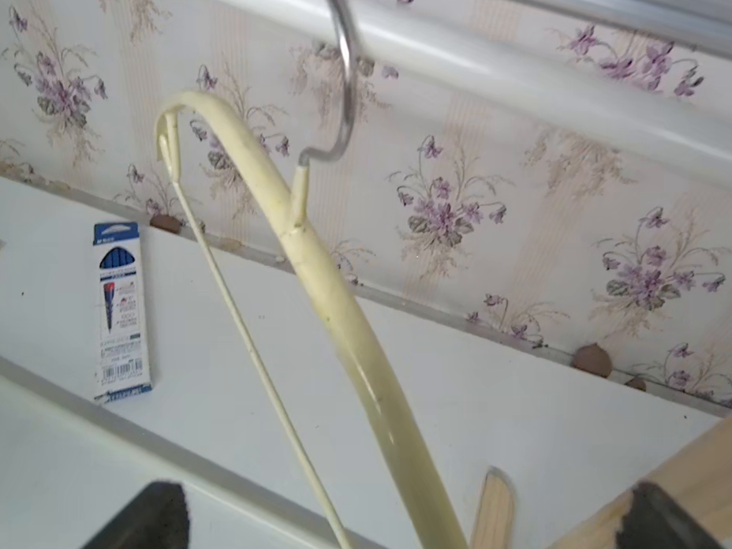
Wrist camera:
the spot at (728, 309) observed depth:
53.0 cm
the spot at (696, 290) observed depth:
52.6 cm
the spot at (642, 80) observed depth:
39.9 cm
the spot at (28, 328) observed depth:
55.9 cm
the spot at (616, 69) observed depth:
40.0 cm
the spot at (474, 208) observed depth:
53.8 cm
